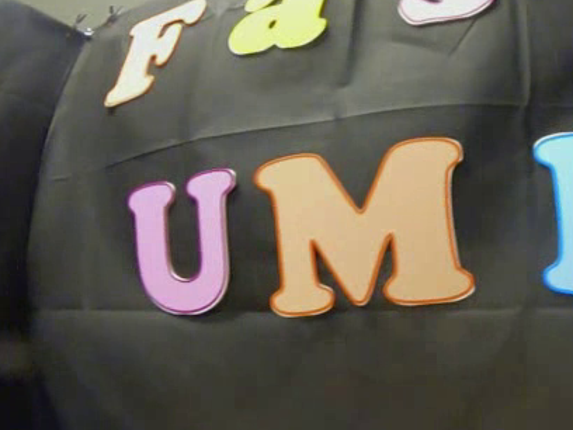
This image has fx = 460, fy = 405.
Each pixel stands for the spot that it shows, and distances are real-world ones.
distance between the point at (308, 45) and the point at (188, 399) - 80 centimeters
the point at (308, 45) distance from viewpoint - 88 centimeters
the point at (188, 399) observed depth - 85 centimeters
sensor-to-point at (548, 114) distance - 65 centimeters
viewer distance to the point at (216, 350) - 83 centimeters
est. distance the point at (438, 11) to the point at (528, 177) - 42 centimeters
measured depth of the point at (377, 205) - 74 centimeters
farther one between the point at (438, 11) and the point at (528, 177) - the point at (438, 11)
